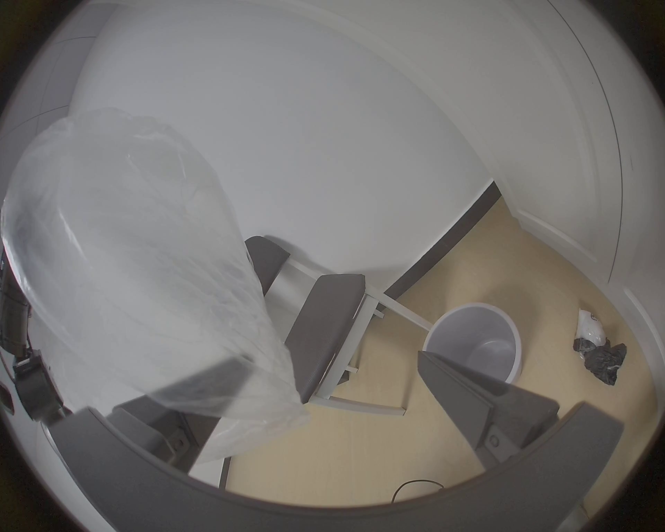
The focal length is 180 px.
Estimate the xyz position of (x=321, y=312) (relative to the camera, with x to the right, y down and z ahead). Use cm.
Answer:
(-3.1, 13.9, 54.3)

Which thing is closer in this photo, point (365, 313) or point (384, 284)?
point (365, 313)

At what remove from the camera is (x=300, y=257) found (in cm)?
80.4

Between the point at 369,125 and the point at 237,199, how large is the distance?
57.4cm

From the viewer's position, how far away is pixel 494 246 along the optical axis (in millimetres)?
556

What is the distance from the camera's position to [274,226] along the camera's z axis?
28.41 inches

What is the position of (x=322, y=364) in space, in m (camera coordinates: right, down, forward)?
(-0.022, 0.235, 0.399)

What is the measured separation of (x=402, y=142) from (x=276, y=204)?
1.727 ft

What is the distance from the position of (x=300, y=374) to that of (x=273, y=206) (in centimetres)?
60.0

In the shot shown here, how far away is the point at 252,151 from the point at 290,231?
0.346 m

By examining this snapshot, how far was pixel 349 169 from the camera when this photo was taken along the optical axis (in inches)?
23.39

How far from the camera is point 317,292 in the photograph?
68.4 cm

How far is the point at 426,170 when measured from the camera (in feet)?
1.899

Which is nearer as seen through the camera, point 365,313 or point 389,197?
point 365,313

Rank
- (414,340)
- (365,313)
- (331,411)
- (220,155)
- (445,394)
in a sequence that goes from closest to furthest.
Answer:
(445,394), (365,313), (220,155), (414,340), (331,411)

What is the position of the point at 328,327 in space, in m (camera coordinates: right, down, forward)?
(-0.009, 0.155, 0.449)

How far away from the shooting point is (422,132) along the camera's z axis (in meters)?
0.502

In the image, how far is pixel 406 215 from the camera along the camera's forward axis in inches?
26.94

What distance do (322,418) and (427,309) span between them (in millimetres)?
859

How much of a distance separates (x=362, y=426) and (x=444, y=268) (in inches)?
32.03

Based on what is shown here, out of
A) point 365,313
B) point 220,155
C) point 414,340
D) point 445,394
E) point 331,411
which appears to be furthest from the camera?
point 331,411

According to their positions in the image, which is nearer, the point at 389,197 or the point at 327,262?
the point at 389,197

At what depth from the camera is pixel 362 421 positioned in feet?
2.116
